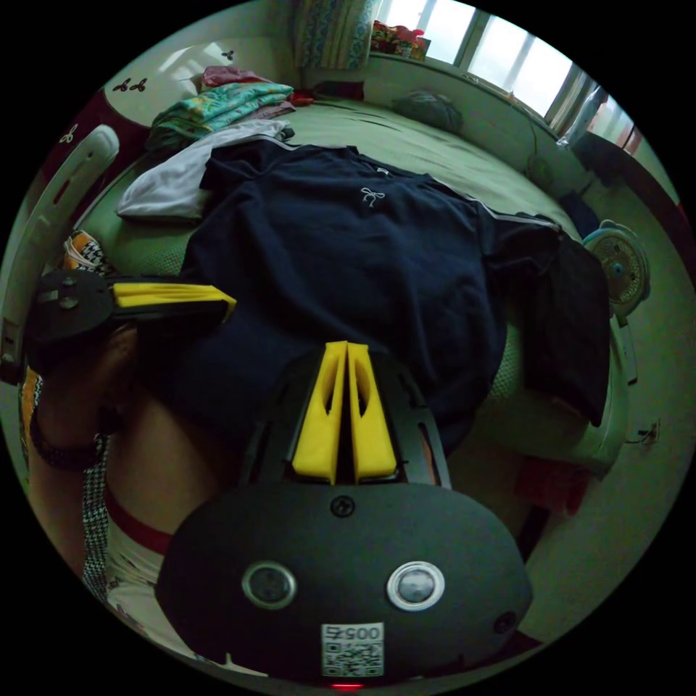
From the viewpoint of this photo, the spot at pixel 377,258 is 9.4 inches away.
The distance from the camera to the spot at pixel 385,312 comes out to 8.7 inches.
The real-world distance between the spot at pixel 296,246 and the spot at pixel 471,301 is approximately 9.5 inches.
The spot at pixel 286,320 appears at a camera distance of 8.4 inches.
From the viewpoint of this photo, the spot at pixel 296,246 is 9.5 inches away.
